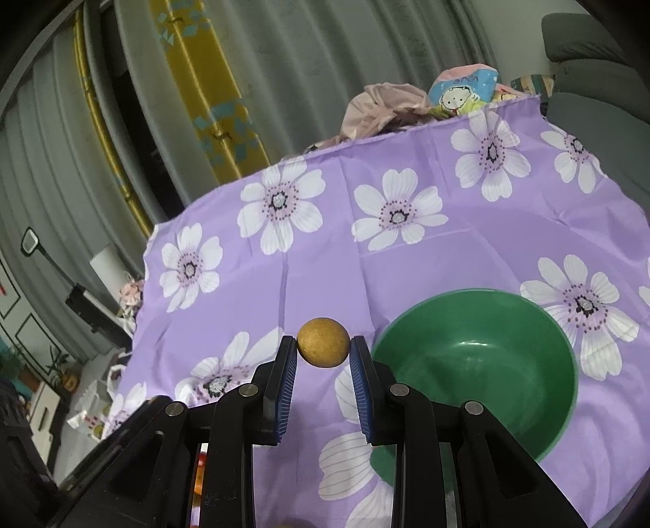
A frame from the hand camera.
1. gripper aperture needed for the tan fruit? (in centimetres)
Best guess: 2.5 cm.
